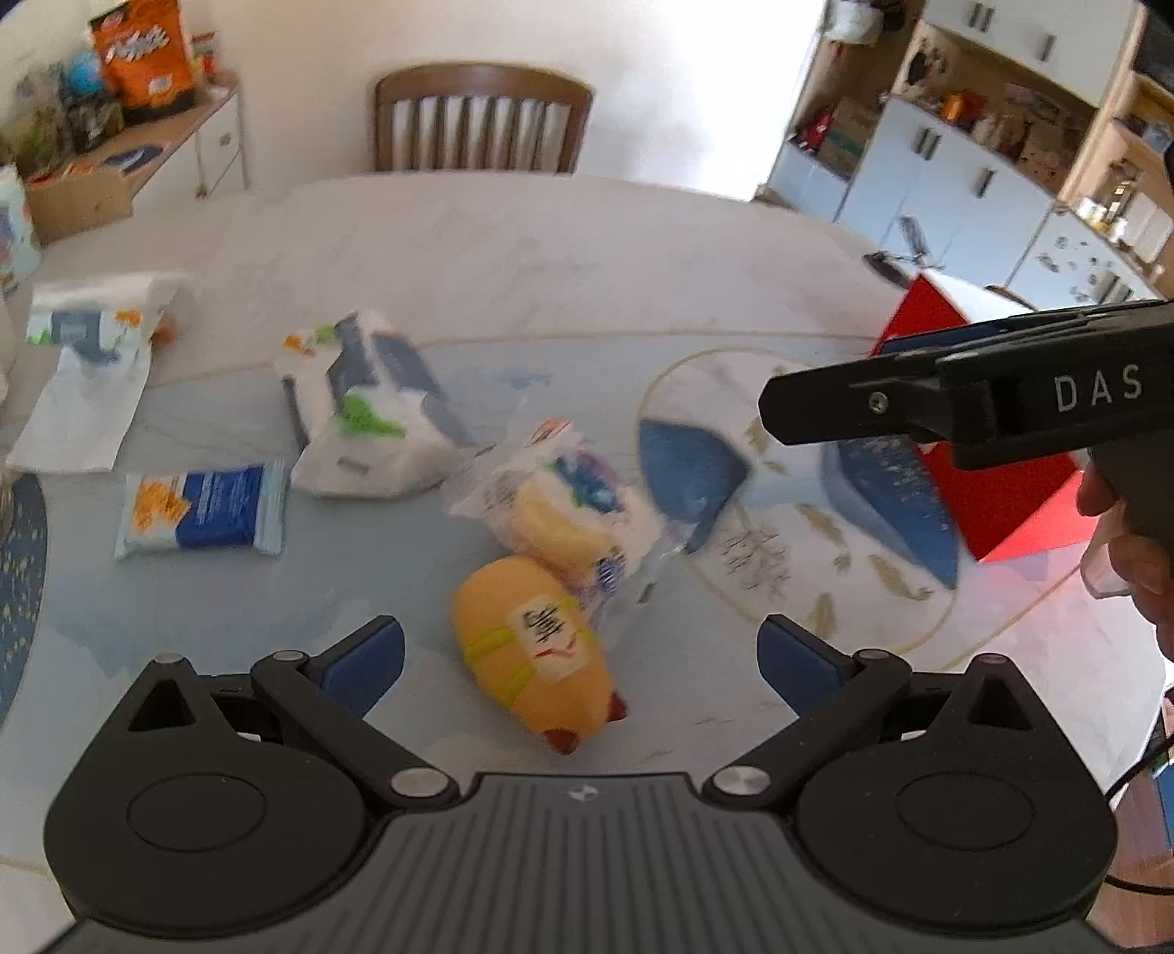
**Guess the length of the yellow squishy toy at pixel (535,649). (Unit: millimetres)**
roughly 75 millimetres

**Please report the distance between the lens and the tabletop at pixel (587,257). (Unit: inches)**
roughly 17.5 inches

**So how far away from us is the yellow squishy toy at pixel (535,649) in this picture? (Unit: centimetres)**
roughly 18.4 centimetres

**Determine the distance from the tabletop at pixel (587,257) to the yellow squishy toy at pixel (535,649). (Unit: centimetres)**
roughly 36.6 centimetres

